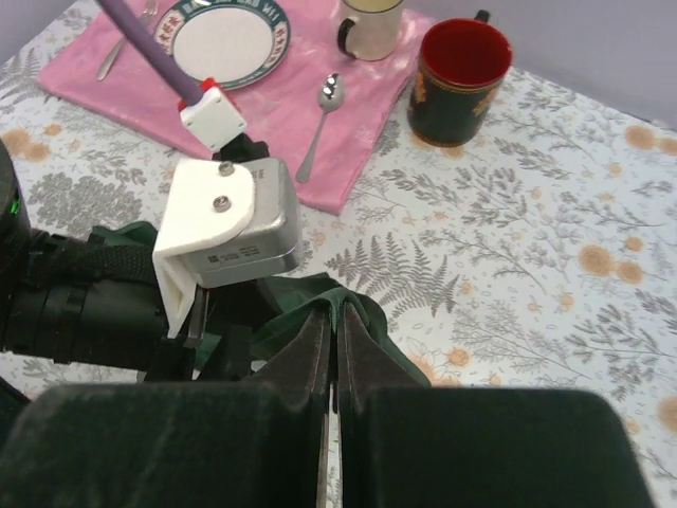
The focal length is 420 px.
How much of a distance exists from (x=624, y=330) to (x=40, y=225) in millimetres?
714

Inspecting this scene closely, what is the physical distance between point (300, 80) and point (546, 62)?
356 millimetres

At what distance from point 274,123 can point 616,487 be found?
0.583 metres

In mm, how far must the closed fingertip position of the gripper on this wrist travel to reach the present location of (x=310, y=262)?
350

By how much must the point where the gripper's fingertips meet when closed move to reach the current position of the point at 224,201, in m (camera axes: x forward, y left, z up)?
(0.004, 0.041, 0.040)

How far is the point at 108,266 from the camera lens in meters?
0.193

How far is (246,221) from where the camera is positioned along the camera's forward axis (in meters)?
0.152

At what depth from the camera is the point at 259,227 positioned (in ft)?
0.498

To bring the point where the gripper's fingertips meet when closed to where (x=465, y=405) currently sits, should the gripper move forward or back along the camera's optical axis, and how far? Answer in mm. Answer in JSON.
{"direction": "back", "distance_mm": 116}

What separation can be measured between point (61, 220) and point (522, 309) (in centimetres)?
57.3

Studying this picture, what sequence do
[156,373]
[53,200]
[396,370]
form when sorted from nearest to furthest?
[396,370], [156,373], [53,200]

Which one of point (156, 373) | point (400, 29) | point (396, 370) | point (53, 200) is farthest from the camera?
point (400, 29)

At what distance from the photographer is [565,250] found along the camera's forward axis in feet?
1.640

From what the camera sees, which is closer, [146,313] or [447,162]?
[146,313]

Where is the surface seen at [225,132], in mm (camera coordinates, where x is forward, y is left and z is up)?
(253, 69, 77)

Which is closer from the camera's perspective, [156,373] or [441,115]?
[156,373]

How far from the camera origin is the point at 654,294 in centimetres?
48.0

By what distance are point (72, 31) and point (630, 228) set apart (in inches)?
33.28

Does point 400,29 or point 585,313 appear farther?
point 400,29

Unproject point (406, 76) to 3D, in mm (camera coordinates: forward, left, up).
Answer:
(578, -95, 254)

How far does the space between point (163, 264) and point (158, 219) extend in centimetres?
39.0

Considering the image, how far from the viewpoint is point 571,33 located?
0.546 m

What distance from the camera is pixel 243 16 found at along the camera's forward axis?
2.047 feet

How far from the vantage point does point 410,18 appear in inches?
24.26

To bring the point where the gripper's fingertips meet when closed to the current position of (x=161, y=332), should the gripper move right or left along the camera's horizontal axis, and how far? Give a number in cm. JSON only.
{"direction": "left", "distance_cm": 8.1}

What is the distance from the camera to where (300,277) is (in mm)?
473

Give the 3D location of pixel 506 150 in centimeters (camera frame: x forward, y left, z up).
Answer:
(55.1, -22.3, 14.4)
